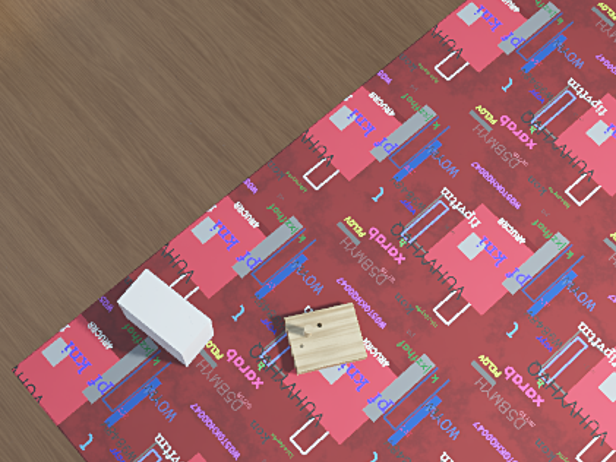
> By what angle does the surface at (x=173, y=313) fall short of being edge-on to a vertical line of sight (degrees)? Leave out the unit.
90
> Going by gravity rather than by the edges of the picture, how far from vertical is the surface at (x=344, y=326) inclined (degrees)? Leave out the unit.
90
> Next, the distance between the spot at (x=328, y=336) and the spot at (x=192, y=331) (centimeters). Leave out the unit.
15.4
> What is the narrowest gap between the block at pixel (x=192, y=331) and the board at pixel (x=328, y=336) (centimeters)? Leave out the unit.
7.9
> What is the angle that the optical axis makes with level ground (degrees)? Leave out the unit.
70
